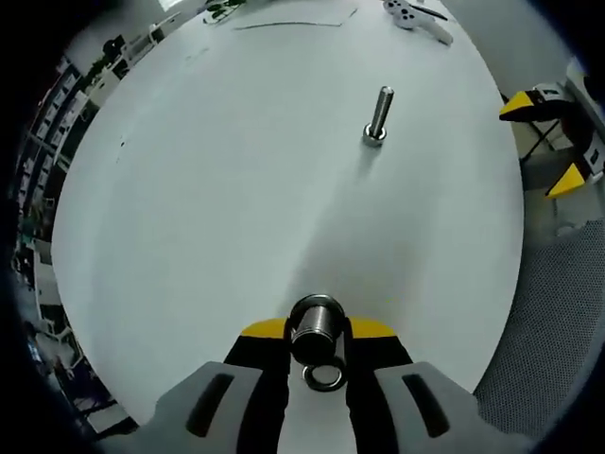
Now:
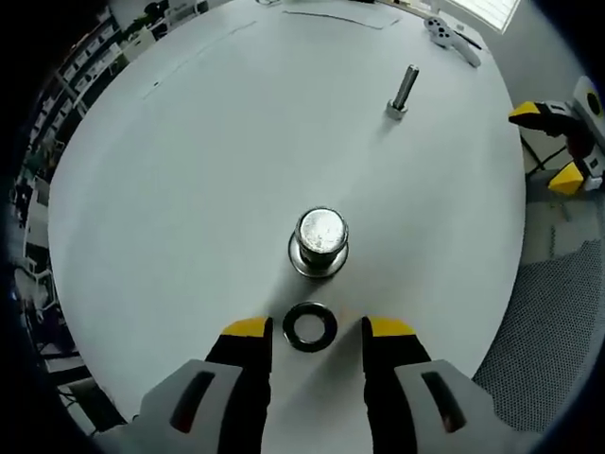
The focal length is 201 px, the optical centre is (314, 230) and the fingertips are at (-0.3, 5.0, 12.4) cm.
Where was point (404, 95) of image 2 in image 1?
[380, 120]
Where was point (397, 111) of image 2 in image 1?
[375, 139]
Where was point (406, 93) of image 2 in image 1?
[383, 118]
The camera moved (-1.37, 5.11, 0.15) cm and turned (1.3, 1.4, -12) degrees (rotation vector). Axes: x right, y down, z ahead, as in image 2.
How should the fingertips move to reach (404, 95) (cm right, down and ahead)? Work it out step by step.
In image 1: (380, 120)
Lens distortion: too large to triangulate
Depth by eye ≈ 13.4 cm
Right of the camera ≈ 7.9 cm
Down from the camera ≈ -12.0 cm
Offset = (right, down, depth) − fingertips = (7.9, -12.0, 13.4) − (-0.3, 5.0, 12.4) = (8.2, -17.0, 1.0) cm
Between the fingers? no
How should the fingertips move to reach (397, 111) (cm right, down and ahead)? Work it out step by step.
In image 1: (375, 139)
Lens distortion: too large to triangulate
Depth by eye ≈ 15.1 cm
Right of the camera ≈ 7.8 cm
Down from the camera ≈ -11.1 cm
Offset = (right, down, depth) − fingertips = (7.8, -11.1, 15.1) − (-0.3, 5.0, 12.4) = (8.1, -16.1, 2.7) cm
Between the fingers? no
